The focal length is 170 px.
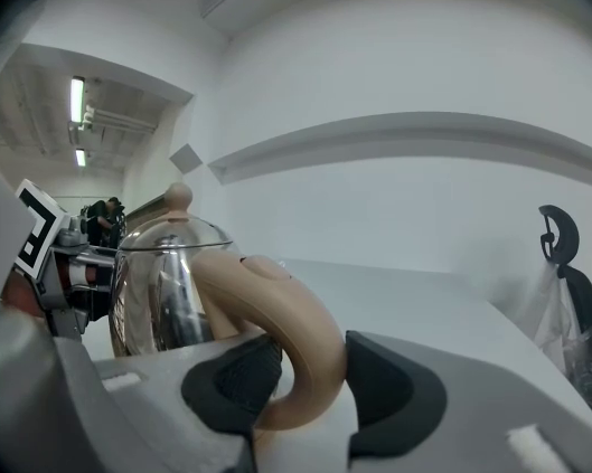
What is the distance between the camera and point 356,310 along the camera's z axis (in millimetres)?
402

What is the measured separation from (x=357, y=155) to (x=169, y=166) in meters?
2.233

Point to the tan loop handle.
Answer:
[306, 343]

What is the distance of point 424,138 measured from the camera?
2.100 ft

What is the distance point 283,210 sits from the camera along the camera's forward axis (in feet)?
3.572

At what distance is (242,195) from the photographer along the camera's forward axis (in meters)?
1.283

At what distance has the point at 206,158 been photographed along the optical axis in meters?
1.245

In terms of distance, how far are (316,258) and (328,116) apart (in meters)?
0.770

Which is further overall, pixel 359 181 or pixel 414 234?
pixel 359 181

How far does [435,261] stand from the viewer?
2.140ft

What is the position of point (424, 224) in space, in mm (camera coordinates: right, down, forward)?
(608, -69, 676)

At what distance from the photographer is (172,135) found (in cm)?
129.2

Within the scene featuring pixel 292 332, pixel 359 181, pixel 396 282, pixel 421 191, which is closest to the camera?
pixel 292 332

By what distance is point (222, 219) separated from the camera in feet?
4.582

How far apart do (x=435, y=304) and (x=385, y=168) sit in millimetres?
670

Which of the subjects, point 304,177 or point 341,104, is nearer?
point 341,104

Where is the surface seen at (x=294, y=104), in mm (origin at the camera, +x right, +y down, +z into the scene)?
(-19, -745, 833)

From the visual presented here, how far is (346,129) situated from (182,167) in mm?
1396
